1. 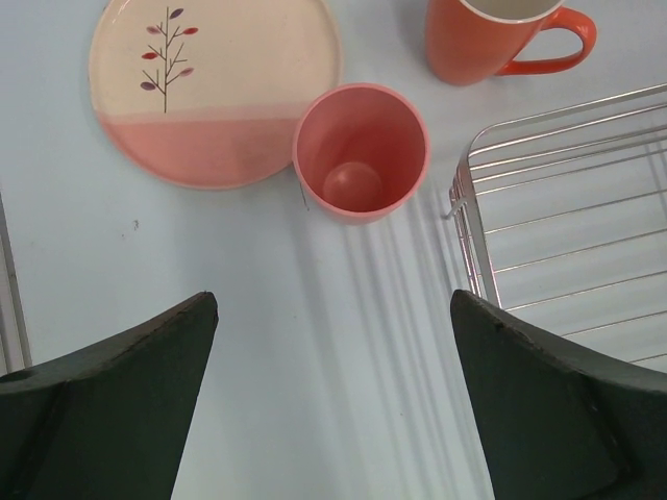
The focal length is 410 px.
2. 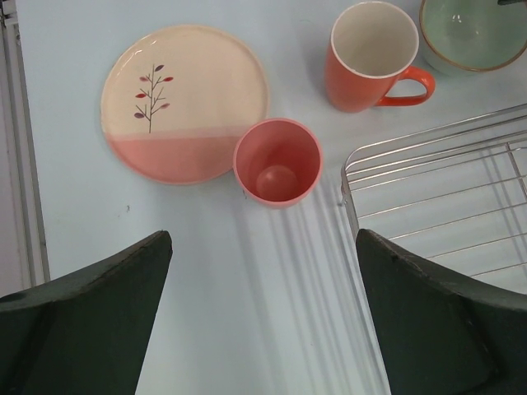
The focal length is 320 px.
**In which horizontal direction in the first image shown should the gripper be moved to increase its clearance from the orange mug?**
left

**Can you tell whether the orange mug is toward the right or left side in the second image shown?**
right

